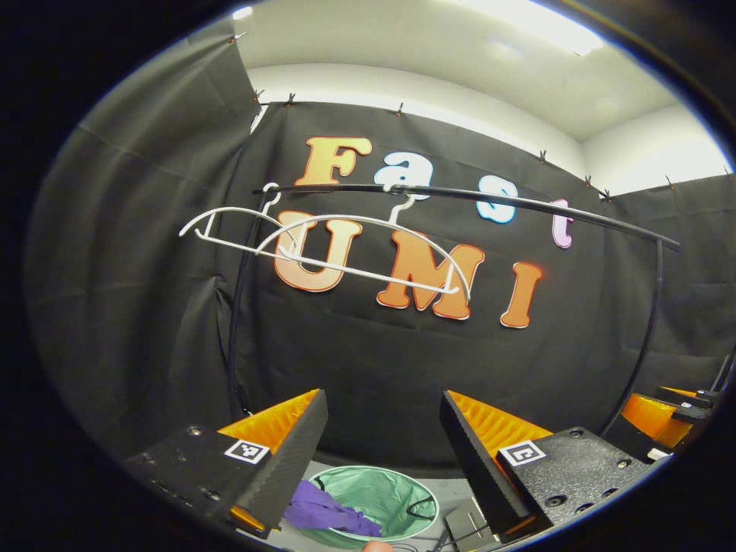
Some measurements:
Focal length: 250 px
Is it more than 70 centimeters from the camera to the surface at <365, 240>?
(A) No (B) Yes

B

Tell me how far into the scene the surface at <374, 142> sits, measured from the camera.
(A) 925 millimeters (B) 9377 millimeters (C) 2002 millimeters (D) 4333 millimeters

A

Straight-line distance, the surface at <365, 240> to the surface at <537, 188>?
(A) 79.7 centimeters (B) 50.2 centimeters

A

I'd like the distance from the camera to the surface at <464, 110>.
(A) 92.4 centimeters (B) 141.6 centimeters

A

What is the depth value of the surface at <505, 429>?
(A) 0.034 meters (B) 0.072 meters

B

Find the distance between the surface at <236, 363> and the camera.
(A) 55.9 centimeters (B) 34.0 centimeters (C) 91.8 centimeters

C

